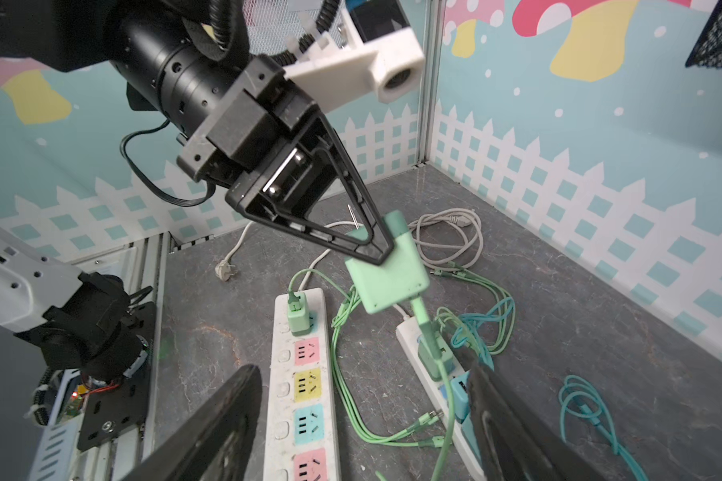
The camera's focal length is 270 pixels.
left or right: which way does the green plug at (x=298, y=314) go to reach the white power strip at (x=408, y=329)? right
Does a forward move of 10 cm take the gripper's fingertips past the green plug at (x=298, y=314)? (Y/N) N
